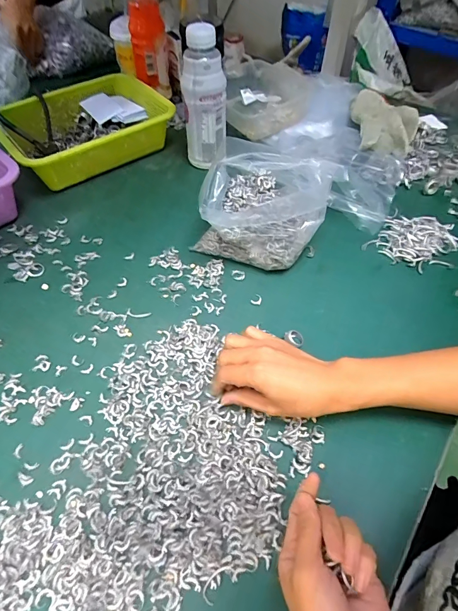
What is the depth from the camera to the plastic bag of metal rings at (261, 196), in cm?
48.3
